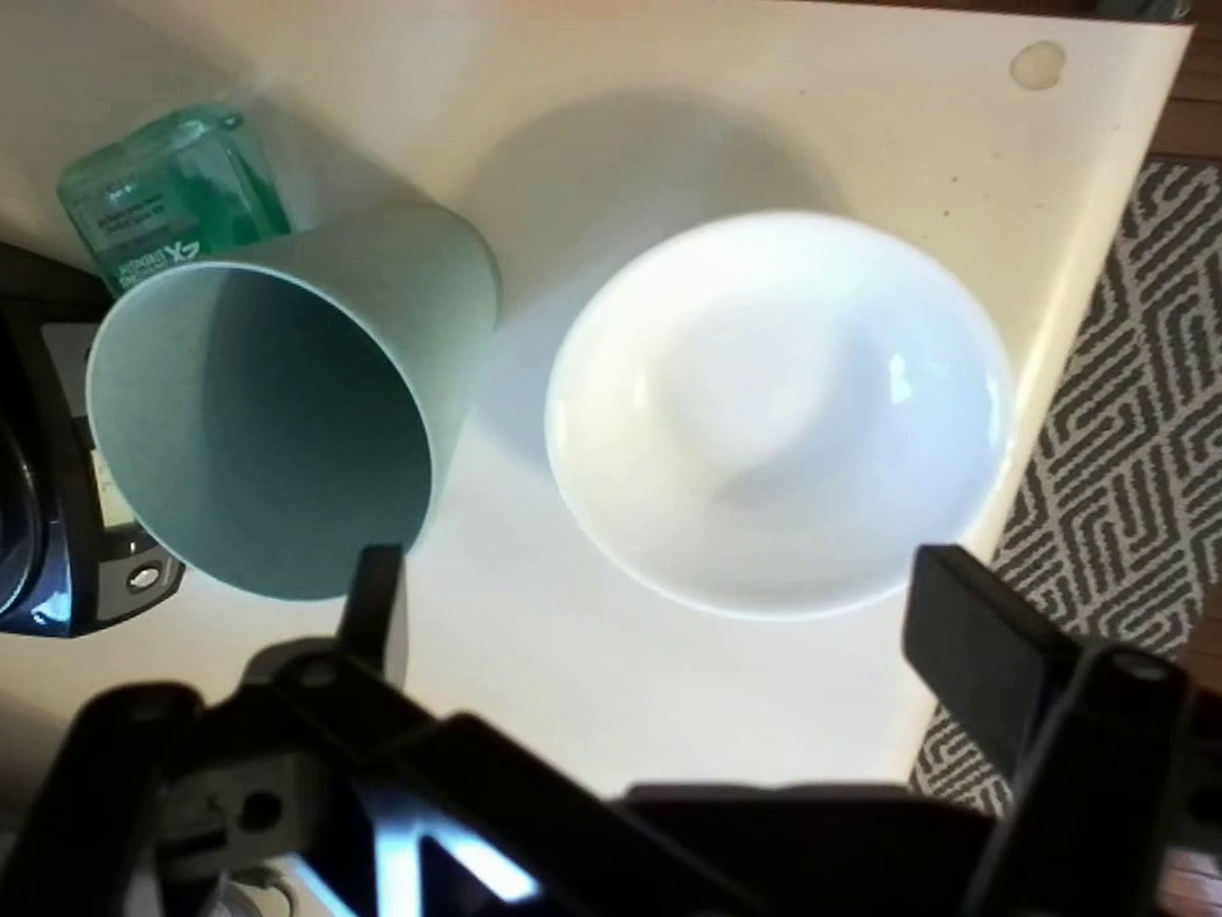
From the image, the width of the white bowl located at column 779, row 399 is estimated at 13.3 cm.
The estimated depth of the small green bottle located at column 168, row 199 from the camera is 29.1 cm.
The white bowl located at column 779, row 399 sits 30.8 cm from the camera.
